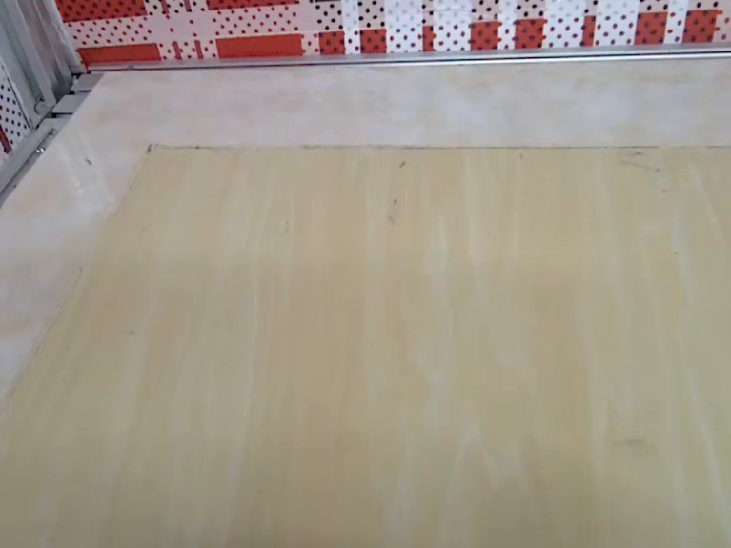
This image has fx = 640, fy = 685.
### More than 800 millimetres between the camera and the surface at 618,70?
no

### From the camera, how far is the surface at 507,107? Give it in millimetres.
370

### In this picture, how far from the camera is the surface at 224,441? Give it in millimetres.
227

